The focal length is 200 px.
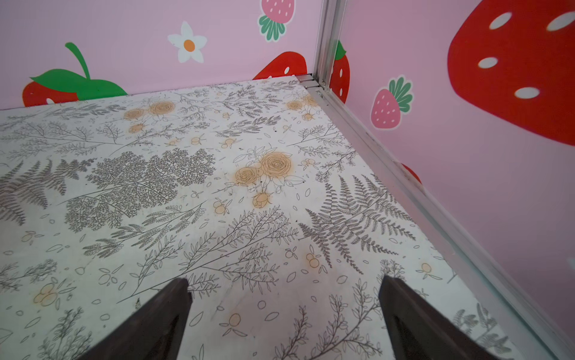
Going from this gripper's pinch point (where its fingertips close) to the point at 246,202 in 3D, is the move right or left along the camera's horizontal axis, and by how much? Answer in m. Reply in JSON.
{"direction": "left", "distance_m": 0.042}

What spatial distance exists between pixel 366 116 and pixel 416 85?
0.106 metres

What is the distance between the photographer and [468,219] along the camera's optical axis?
0.811ft

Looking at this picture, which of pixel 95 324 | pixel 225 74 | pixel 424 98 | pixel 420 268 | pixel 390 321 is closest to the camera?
pixel 390 321

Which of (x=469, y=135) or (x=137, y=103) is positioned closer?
(x=469, y=135)

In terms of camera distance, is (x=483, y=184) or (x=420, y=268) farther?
(x=483, y=184)

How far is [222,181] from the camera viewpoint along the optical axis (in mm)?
245

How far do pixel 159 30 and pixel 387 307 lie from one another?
0.461 m

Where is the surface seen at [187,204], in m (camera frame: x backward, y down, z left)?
(-0.223, 0.028, 0.107)

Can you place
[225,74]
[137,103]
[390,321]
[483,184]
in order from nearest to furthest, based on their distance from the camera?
1. [390,321]
2. [483,184]
3. [137,103]
4. [225,74]

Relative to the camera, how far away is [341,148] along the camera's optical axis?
0.294 meters

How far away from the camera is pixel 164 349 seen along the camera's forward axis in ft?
0.256

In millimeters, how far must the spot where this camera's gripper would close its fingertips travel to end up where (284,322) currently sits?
85

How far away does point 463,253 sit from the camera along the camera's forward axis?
0.220 meters

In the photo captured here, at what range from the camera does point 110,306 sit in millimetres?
159

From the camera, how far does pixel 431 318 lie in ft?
0.229

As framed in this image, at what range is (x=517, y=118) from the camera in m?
0.194

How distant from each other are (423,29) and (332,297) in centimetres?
31.8

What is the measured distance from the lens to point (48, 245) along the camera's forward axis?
187 millimetres

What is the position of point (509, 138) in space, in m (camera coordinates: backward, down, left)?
(-0.202, -0.036, -0.227)

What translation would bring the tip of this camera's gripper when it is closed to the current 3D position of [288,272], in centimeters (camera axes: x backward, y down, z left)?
(-8.8, 3.0, -0.4)

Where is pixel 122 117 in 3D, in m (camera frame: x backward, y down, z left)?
(-0.316, -0.087, 0.253)

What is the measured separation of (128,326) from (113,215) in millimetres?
193

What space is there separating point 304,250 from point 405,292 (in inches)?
4.75

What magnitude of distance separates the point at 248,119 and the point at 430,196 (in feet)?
0.953

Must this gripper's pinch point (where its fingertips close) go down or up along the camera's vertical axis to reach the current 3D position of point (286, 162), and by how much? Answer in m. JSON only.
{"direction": "up", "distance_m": 0.069}

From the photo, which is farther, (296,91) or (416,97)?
(296,91)
